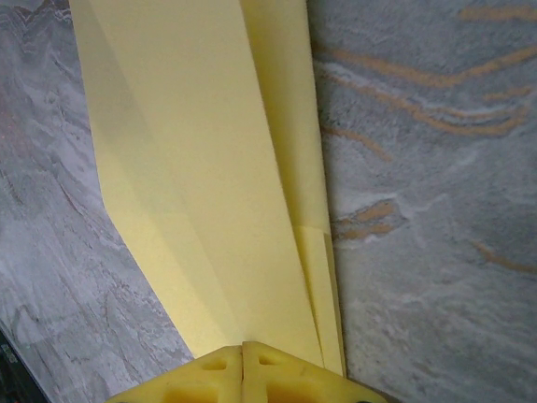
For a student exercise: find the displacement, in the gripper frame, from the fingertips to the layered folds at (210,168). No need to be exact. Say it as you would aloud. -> One centimetre to the left, five centimetres up and two centimetres forward
